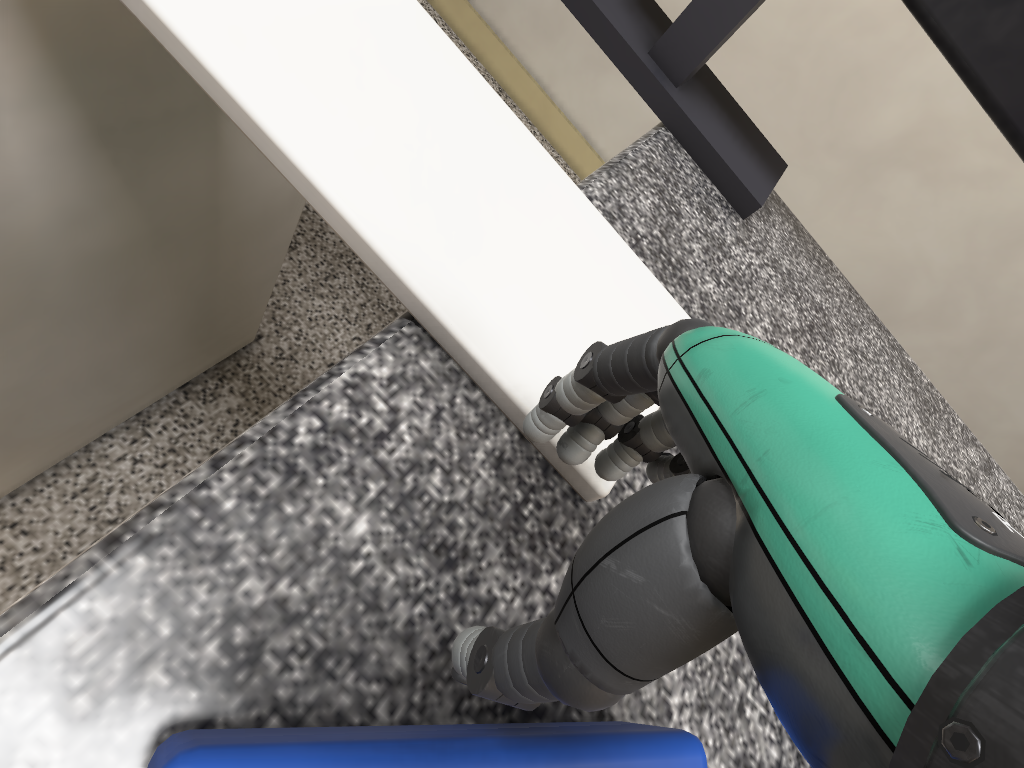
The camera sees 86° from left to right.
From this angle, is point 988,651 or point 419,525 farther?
point 419,525

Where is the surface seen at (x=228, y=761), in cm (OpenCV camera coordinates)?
(-6.7, 8.9, 12.9)

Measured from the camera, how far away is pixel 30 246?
20.67 inches

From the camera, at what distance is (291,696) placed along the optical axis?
0.18 m

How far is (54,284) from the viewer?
59.6 centimetres

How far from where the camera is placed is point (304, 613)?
0.630 feet

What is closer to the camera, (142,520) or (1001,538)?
(1001,538)

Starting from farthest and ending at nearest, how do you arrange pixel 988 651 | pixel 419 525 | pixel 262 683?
pixel 419 525 → pixel 262 683 → pixel 988 651

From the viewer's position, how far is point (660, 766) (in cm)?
18.7

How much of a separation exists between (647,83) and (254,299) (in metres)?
0.87

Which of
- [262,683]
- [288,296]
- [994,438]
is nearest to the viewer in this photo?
[262,683]

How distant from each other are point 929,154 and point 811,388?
209.8cm

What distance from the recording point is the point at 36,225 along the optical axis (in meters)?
0.51

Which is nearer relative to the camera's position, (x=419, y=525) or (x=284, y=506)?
(x=284, y=506)

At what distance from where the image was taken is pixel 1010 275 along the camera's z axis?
1729mm

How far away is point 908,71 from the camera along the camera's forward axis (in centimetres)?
158.2

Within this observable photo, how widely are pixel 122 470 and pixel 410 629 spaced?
3.651 ft

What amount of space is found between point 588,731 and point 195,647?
0.13 m

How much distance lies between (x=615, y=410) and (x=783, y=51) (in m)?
2.00

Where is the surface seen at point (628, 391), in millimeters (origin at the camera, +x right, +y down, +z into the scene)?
(36, 2, 167)

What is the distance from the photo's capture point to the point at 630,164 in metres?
0.43

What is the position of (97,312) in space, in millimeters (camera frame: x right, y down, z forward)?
(-532, -92, 702)

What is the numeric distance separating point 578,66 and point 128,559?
2290mm
